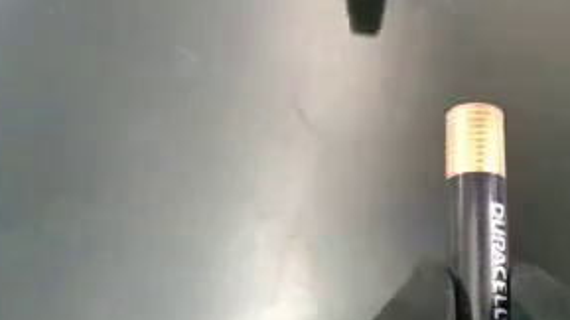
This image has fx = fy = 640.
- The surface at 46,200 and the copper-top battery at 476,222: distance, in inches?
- About 5in.
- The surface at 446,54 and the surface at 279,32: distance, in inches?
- About 2in.
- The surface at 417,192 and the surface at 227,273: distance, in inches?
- About 2in.
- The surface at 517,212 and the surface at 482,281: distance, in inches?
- About 2in.
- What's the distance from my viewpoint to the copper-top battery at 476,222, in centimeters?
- I'd say 10cm.
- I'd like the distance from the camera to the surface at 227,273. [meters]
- Depth: 0.16m.
